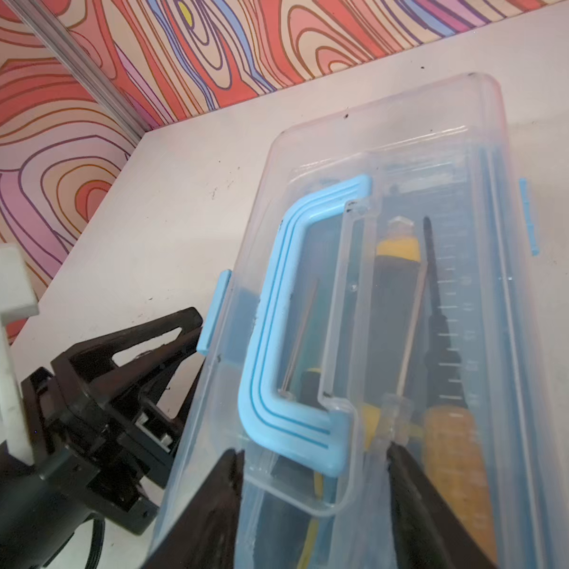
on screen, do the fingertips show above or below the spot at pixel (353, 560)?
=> above
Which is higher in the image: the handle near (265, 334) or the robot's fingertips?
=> the handle near (265, 334)
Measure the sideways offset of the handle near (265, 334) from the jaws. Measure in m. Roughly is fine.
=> 0.02 left
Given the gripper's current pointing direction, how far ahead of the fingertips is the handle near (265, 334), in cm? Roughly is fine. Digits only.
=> 6
